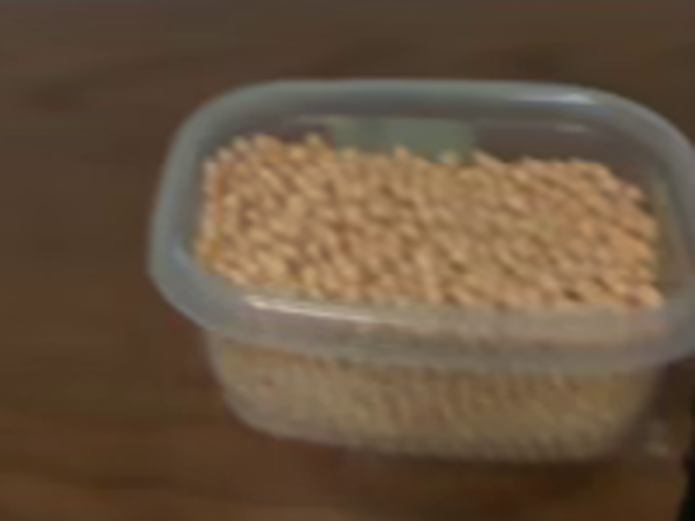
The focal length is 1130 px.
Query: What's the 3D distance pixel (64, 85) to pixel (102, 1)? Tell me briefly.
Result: Between pixel (64, 85) and pixel (102, 1), the distance is 3.4 inches.
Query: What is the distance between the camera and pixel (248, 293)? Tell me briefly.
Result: The estimated depth of pixel (248, 293) from the camera is 12.2 inches.
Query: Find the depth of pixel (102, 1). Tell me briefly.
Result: Pixel (102, 1) appears at a camera distance of 23.3 inches.
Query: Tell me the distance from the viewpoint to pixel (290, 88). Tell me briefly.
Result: Pixel (290, 88) lies at roughly 15.3 inches from the camera.
